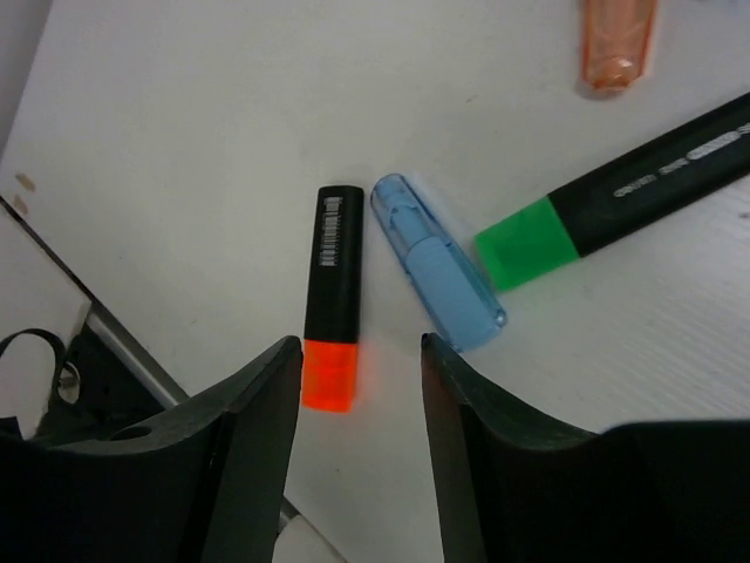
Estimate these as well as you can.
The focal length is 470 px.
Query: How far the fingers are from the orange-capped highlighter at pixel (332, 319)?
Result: 6.5 cm.
